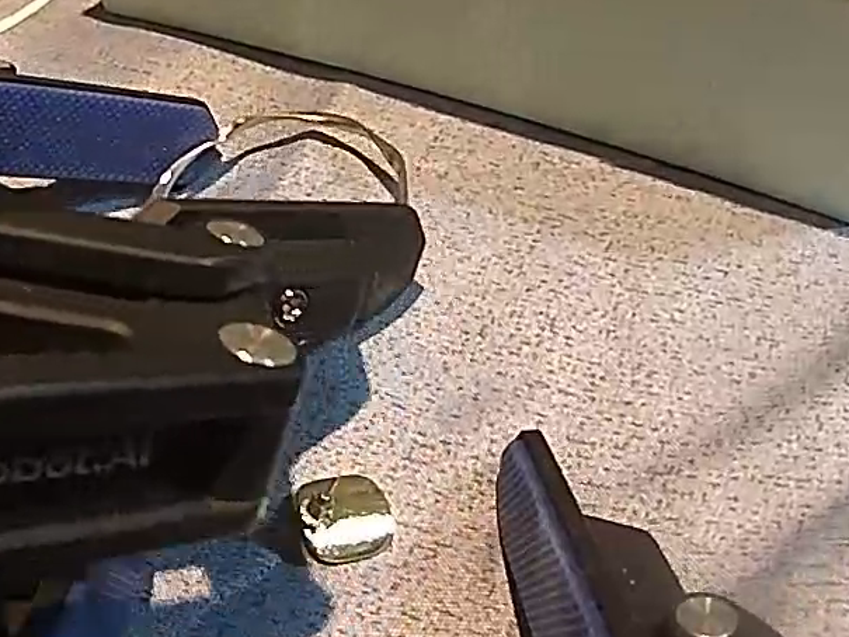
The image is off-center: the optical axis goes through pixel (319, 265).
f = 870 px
Estimate the camera-relative 3D coordinates of the small gold pendant. Units: meters. Axes: x right, y up, z backward. (0.004, -0.040, -0.116)
